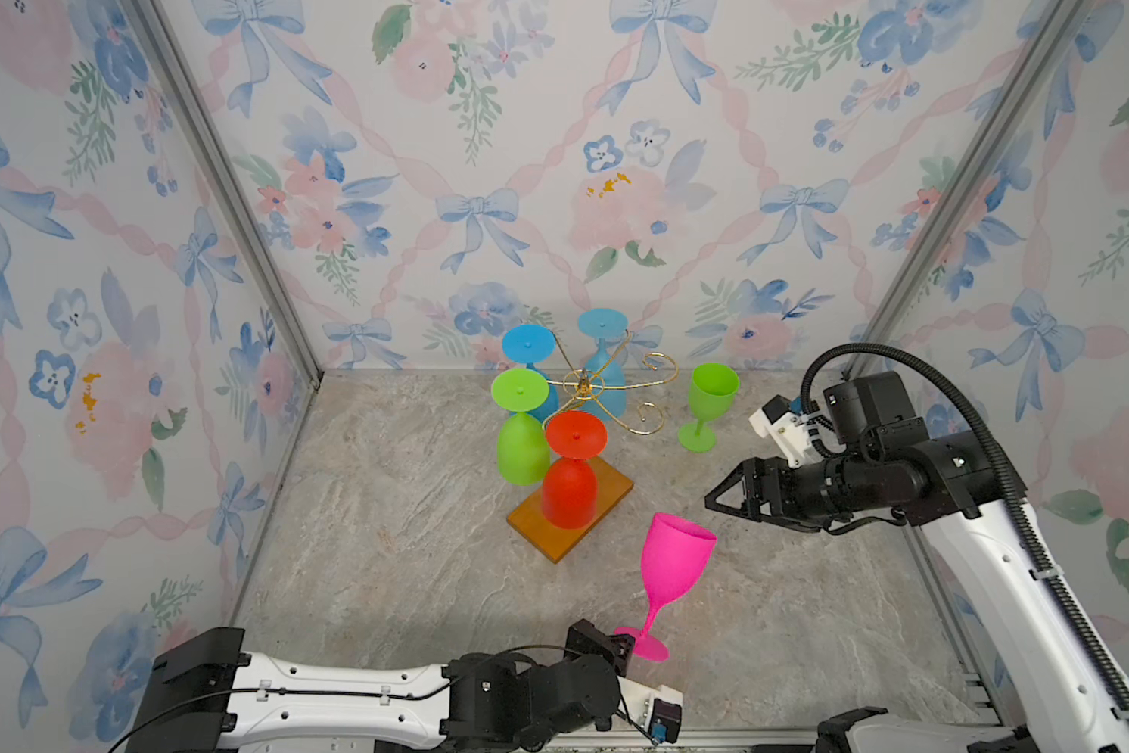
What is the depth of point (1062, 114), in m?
0.771
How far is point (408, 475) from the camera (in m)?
1.068
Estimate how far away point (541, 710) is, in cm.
50.7
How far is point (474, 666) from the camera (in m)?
0.531
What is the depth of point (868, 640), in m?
0.878
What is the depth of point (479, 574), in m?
0.944
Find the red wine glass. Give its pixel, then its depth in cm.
(572, 437), 69.3 cm
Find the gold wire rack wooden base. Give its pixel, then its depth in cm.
(592, 381), 78.3 cm
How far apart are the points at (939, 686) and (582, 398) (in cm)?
68.0
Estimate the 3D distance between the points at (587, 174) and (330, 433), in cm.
69.1
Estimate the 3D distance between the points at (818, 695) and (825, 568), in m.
0.211
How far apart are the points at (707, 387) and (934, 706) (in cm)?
58.0
